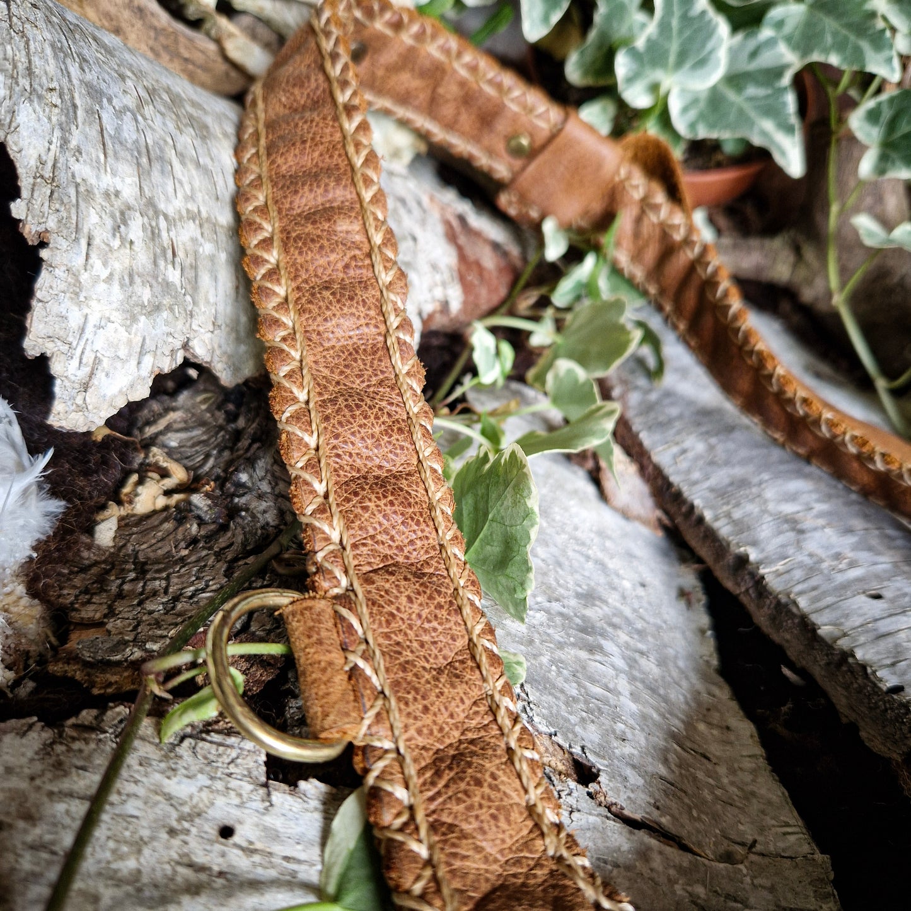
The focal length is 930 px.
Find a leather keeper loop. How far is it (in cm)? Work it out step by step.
Position in the image: (321, 669)
Opposite edges: (303, 597), (340, 738)
Apparent size = sqrt((340 - 303)^2 + (738 - 597)^2) = 146 px
True size: about 2.6 cm
Depth = focal length * true size / apparent size = 930 * 2.6 / 146 = 16.6 cm
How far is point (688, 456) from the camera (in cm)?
27.4
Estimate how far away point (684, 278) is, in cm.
27.5
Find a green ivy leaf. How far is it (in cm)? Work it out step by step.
Position in the image: (499, 525)
Opposite edges: (487, 450), (511, 616)
Apparent size = sqrt((511 - 487)^2 + (616 - 450)^2) = 168 px
True size: about 3.4 cm
Depth = focal length * true size / apparent size = 930 * 3.4 / 168 = 18.8 cm
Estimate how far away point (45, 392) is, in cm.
18.3
